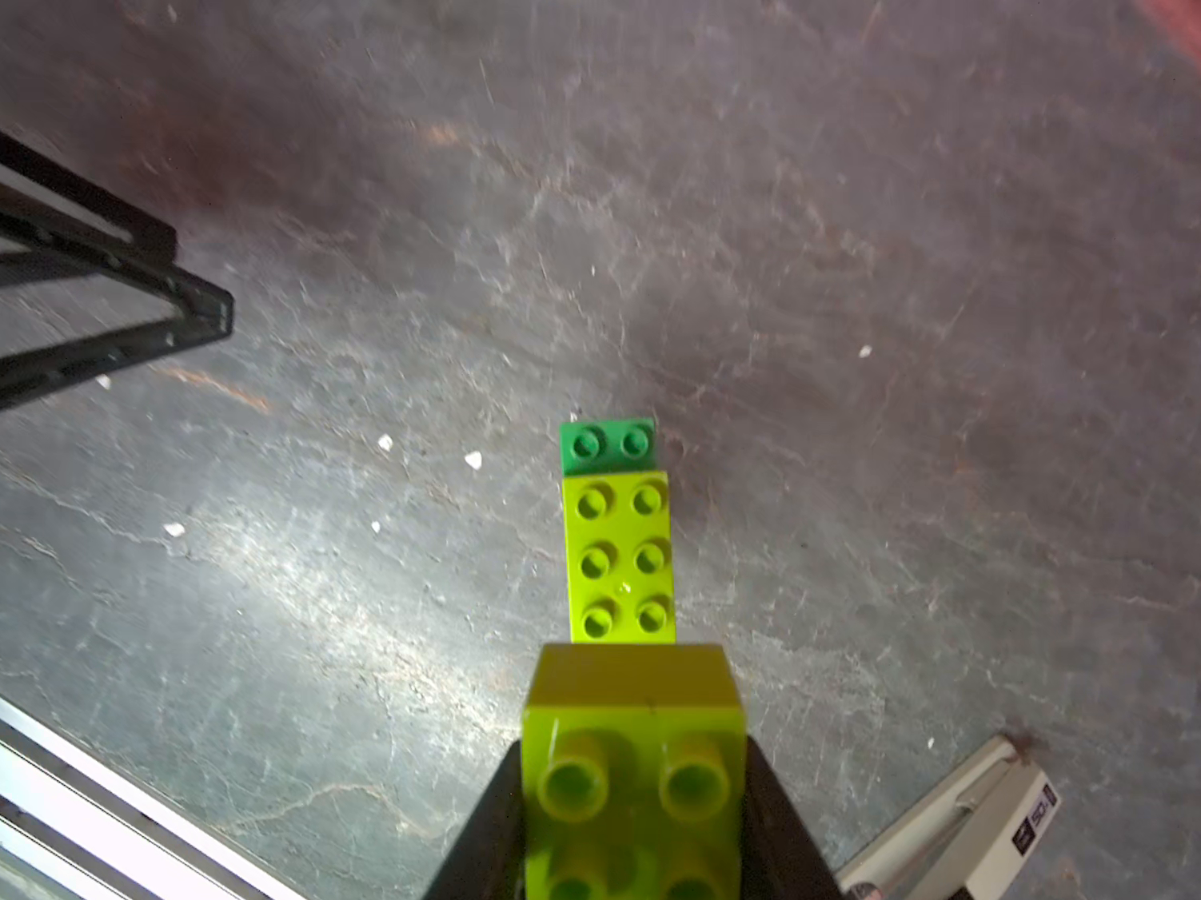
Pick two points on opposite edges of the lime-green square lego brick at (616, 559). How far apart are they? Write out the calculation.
Real span ≈ 3.1 cm
Edge pixels: (566, 562), (672, 556)
Span in the image = √((672 - 566)² + (562 - 556)²) = 106 px
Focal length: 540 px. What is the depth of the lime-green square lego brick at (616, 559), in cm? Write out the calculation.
Distance from the camera = focal length · real span / span in the image = 540 · 3.1 / 106 = 15.8 cm
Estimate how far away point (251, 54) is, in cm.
28.5
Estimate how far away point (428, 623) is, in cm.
30.3
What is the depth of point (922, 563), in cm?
33.9
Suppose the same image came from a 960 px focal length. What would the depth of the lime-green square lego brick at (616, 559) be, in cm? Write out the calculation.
Distance from the camera = focal length · real span / span in the image = 960 · 3.1 / 106 = 28.1 cm
